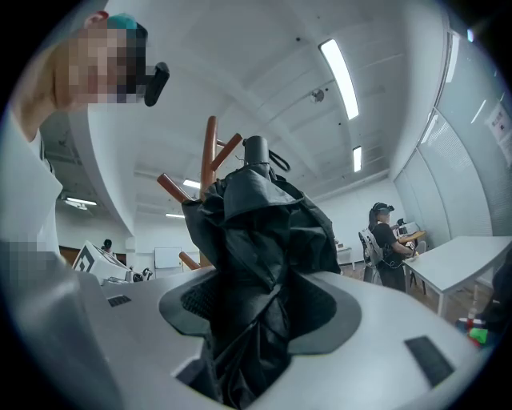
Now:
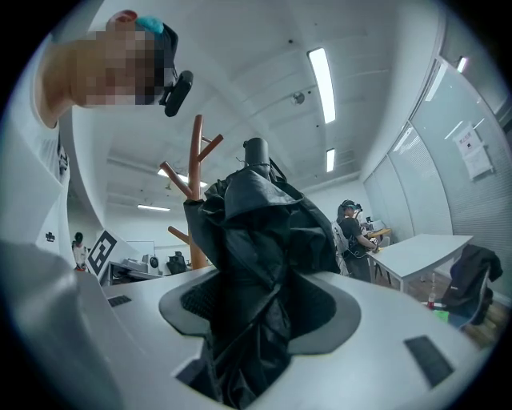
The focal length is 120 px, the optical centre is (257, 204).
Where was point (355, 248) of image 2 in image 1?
[391, 258]
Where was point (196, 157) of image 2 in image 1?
[210, 162]
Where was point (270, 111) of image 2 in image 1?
[289, 114]
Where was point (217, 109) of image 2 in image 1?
[236, 117]
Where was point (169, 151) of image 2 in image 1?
[193, 162]
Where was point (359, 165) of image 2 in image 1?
[388, 162]
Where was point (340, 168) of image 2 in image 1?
[368, 167]
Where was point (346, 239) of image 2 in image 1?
[380, 247]
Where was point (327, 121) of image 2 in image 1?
[350, 117]
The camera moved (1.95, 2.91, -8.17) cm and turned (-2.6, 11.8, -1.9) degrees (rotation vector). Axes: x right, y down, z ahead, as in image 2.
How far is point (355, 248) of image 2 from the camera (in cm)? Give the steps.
Match in image 1: (391, 258)
Lens distortion: too large to triangulate
Depth by eye ≈ 127.9 cm
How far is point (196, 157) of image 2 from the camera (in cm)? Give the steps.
Match in image 1: (210, 162)
Lens distortion: too large to triangulate
Depth by eye ≈ 29.9 cm
